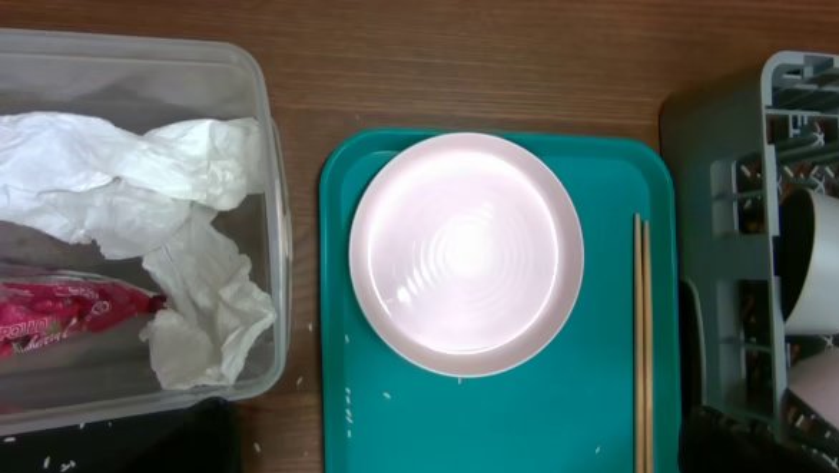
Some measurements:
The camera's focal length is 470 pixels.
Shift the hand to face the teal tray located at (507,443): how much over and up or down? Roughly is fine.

Roughly 4 cm to the right and 23 cm down.

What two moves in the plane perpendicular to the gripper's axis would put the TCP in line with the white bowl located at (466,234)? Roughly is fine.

The sideways and vertical offset from the gripper's axis to the white bowl located at (466,234) is 1 cm to the right and 8 cm down.

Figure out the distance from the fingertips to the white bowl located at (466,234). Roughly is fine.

Roughly 29 cm.

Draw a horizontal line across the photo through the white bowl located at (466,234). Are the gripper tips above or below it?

The gripper tips appear below the white bowl located at (466,234) in the photo.

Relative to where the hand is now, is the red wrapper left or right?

Should be left.

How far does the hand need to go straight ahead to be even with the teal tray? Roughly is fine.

21 cm forward.

